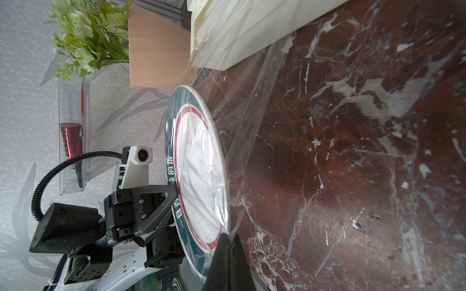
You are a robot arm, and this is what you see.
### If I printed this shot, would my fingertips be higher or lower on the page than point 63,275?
higher

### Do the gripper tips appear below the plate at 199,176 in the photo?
yes

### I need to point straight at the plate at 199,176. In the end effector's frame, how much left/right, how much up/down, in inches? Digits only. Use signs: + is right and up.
[-1.3, -0.8]

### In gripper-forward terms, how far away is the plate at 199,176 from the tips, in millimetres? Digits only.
85

